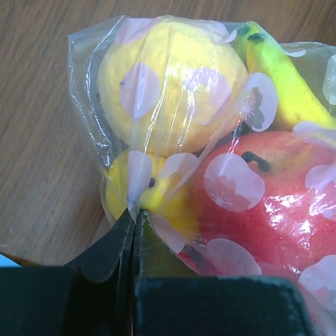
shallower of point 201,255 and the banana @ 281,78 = point 201,255
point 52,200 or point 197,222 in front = point 197,222
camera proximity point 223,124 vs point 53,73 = point 223,124
